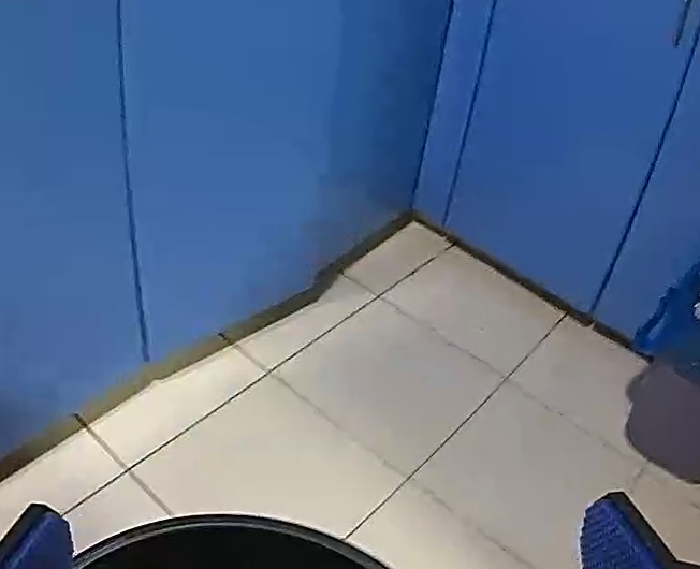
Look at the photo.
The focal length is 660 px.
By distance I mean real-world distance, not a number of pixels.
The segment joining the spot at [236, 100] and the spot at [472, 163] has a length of 23.5in.
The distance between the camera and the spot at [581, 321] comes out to 51.2in.
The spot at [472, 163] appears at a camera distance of 51.1in.
